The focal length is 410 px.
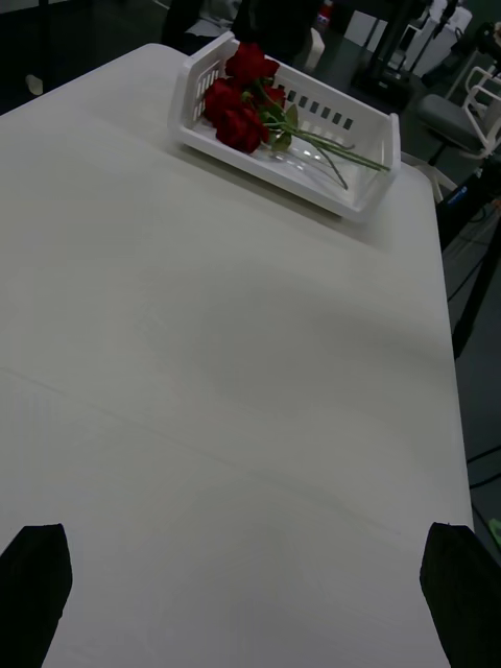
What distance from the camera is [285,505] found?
367mm

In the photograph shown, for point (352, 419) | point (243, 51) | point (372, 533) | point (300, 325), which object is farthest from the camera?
point (243, 51)

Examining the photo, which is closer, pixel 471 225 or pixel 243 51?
pixel 243 51

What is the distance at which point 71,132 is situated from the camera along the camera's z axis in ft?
2.01

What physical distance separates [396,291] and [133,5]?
366.0 centimetres

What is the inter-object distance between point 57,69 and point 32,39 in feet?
1.12

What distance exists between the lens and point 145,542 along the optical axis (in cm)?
31.3

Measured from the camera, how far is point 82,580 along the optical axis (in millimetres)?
285

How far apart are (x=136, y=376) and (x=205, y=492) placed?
128 mm

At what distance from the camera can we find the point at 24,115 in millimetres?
597

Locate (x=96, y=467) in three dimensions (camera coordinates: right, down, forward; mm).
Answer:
(-124, 109, 335)

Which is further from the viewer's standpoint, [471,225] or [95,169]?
[471,225]

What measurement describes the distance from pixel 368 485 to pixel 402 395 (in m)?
0.14

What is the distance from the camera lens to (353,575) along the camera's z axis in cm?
34.8

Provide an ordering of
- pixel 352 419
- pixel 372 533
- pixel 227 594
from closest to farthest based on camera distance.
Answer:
1. pixel 227 594
2. pixel 372 533
3. pixel 352 419

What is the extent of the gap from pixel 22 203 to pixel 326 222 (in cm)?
45.1

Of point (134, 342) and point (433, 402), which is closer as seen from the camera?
point (134, 342)

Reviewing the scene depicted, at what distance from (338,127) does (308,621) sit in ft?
2.71

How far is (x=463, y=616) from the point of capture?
0.301 feet

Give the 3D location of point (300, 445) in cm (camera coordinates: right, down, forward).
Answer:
(5.2, 11.1, 41.1)

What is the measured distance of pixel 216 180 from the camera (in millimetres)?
660

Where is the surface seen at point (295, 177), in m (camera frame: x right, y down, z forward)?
(0.086, -0.280, 0.732)

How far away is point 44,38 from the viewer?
1.65 meters
